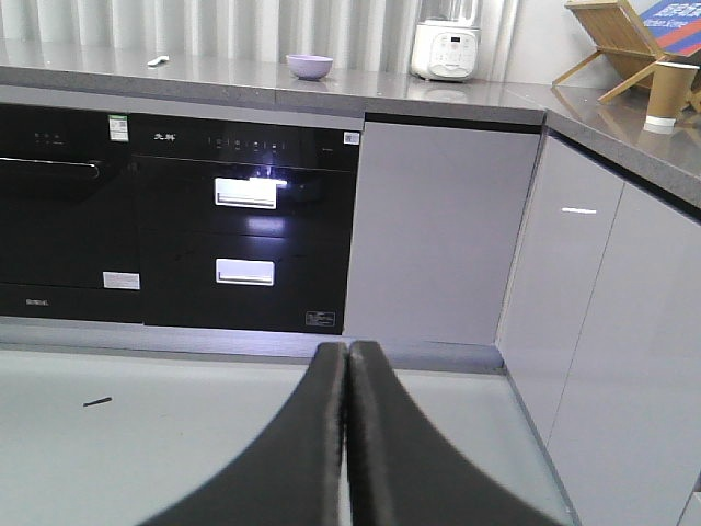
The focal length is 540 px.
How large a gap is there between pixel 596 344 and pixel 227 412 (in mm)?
933

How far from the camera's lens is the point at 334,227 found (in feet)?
4.989

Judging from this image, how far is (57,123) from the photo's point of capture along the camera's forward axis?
1386mm

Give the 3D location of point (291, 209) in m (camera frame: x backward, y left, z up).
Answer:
(-1.497, 0.160, 0.102)

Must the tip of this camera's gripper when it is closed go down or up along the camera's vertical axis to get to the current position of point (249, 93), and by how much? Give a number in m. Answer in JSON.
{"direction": "up", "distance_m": 0.410}

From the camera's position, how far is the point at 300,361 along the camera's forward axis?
1.700 m

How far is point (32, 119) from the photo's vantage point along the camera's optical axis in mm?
1381

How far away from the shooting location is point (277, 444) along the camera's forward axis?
0.254 ft

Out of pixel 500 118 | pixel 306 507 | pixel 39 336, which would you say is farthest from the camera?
pixel 39 336

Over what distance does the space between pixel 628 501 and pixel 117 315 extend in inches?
53.74

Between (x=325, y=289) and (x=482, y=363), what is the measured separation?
0.553m

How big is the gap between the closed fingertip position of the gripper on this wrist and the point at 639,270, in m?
0.955

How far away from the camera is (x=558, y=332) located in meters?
1.249

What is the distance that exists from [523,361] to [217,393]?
84.0cm

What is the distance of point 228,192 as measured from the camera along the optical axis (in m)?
1.473

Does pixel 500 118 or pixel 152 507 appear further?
pixel 500 118

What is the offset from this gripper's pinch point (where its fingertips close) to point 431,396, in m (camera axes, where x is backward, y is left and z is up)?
(-1.473, -0.235, -0.406)

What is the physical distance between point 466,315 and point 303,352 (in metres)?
0.509

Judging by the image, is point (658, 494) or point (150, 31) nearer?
point (658, 494)

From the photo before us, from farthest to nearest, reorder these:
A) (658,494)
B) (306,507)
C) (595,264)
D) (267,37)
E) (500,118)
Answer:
(267,37) > (500,118) > (595,264) > (658,494) > (306,507)

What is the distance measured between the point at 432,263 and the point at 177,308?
2.487 feet

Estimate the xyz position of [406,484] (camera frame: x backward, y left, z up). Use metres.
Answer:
(-0.067, -0.007, -0.029)

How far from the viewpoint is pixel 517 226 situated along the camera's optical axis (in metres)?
1.517

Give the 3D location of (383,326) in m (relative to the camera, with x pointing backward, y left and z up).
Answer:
(-1.653, -0.102, -0.241)

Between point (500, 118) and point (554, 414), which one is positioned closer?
point (554, 414)

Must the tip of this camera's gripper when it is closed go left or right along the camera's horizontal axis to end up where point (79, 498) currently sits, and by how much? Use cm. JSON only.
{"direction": "left", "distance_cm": 58.1}

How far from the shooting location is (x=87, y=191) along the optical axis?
57.41 inches
